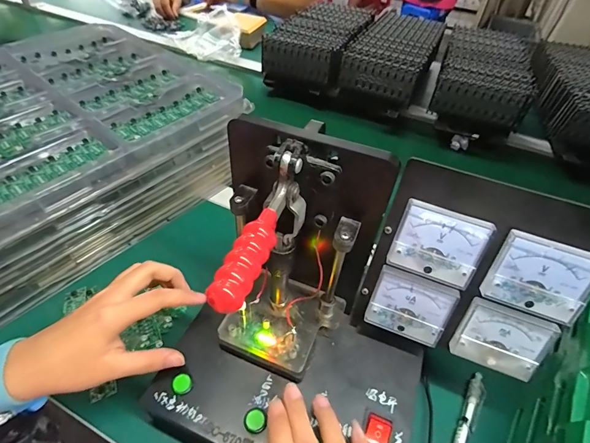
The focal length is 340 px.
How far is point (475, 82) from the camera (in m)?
0.74
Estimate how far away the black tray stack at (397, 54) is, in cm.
81.6
